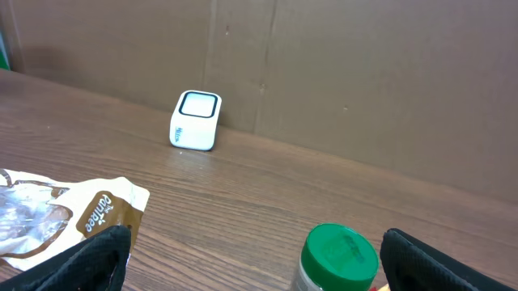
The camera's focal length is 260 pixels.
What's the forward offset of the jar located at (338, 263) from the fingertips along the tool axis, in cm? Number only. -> 8.4
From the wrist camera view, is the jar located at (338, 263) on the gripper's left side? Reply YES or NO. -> NO
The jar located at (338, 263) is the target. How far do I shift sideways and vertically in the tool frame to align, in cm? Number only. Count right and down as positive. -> 6.7, 10.9
